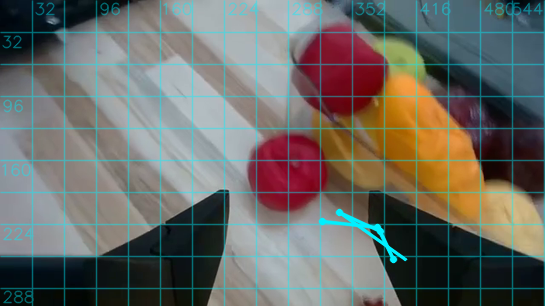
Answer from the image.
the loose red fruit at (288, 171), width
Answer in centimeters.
6
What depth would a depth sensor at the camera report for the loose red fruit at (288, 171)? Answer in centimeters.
21
